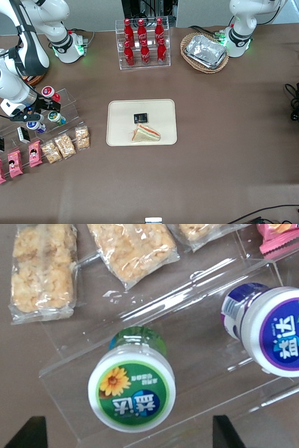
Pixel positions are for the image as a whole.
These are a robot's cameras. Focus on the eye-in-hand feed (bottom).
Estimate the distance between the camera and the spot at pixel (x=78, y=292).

It's roughly 12.8 inches from the lens.

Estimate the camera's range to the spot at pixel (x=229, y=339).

13.6 inches from the camera.

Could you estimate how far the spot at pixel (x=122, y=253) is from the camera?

It's roughly 11.1 inches from the lens.

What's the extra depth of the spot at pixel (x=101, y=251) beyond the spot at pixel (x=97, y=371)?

Looks like 4.5 inches.

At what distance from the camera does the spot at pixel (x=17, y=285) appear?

It's roughly 11.2 inches from the lens.

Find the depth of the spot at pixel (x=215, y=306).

That's 13.2 inches.

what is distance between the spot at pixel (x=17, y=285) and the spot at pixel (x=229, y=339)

They're about 9.6 inches apart.

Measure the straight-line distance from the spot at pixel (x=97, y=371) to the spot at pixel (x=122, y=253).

About 5.9 inches, straight-line.

